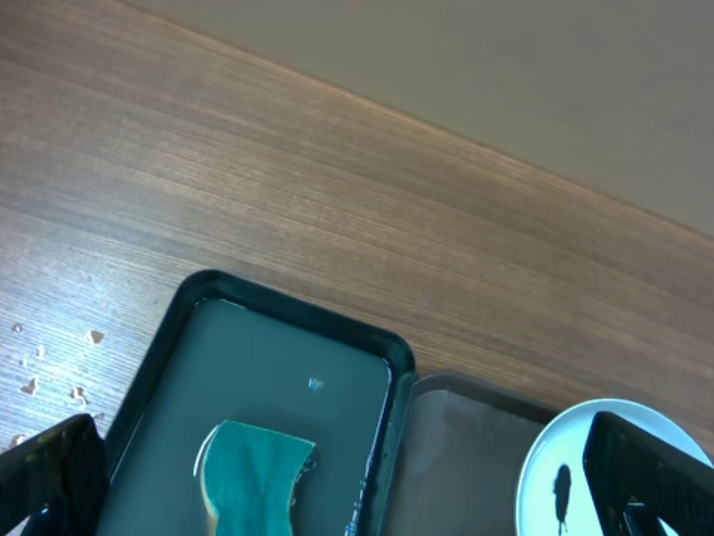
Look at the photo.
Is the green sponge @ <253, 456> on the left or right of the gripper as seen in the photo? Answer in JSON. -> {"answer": "left"}
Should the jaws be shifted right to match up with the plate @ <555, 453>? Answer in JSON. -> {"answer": true}
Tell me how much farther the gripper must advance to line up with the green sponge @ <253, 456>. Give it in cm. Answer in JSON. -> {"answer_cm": 16.5}
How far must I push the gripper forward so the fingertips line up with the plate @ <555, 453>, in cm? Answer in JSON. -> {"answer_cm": 20.4}
